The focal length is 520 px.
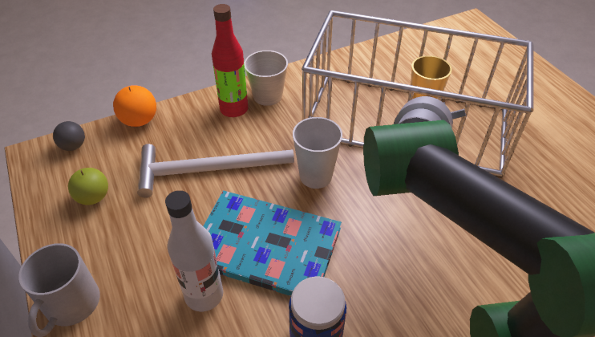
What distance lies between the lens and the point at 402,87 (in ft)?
2.86

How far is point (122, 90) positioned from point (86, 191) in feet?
0.78

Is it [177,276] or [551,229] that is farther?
[177,276]

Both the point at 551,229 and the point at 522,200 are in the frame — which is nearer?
the point at 551,229

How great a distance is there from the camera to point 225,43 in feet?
3.11

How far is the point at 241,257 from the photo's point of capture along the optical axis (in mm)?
819

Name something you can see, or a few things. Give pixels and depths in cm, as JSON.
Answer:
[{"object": "ball", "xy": [68, 136], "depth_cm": 96.3}, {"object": "mug", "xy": [52, 276], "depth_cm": 78.4}, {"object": "cup", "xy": [314, 160], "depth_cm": 86.9}, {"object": "book", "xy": [269, 242], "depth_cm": 83.8}]

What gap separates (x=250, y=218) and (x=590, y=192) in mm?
609

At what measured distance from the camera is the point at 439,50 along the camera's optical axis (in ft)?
4.01

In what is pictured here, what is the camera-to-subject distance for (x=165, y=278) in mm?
814

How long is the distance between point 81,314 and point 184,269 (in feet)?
0.65

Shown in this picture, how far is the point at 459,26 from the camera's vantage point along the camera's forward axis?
1.29 metres

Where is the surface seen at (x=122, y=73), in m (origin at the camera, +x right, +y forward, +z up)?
(-0.869, 2.560, 0.471)

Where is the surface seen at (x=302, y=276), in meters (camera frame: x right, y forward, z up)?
(0.008, 0.796, -0.167)

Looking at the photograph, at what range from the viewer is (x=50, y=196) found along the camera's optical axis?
0.93m

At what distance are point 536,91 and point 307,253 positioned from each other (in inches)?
25.81

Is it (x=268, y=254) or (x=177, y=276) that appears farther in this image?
(x=268, y=254)

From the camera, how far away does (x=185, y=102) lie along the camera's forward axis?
3.605ft
